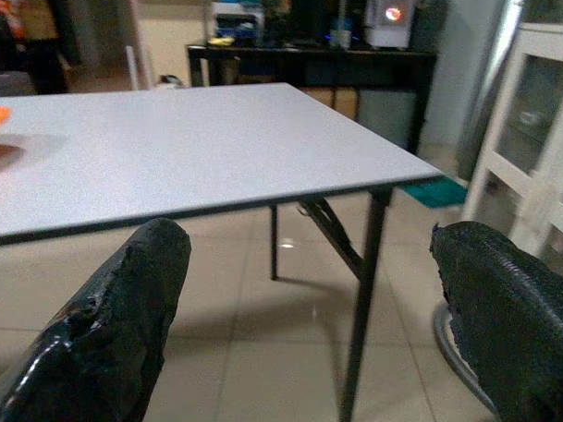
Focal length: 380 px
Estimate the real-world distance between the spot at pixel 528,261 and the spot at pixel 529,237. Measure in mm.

approx. 1028 mm

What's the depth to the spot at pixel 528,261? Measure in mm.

approx. 73 mm

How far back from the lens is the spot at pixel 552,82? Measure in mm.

approx. 904 mm

